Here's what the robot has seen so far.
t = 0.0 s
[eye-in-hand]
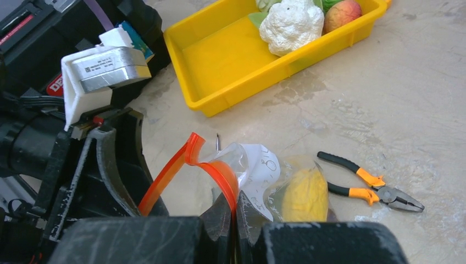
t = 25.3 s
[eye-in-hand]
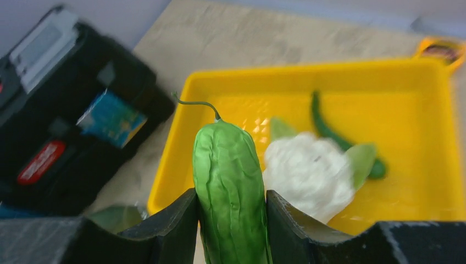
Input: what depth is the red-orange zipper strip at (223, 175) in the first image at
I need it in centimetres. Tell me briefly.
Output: 11.6 centimetres, roughly.
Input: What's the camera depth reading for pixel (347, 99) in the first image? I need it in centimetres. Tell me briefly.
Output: Roughly 39.7 centimetres from the viewpoint.
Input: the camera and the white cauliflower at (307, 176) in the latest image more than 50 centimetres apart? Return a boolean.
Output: False
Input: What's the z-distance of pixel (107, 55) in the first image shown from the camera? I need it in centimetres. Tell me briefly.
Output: The depth is 16.7 centimetres.
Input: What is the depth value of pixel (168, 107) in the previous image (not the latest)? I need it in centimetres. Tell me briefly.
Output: The depth is 50.7 centimetres.
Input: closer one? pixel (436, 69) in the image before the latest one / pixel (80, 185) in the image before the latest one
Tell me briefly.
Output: Pixel (80, 185) in the image before the latest one.
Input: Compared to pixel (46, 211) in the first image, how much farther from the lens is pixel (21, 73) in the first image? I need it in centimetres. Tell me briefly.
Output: 19.6 centimetres more distance.
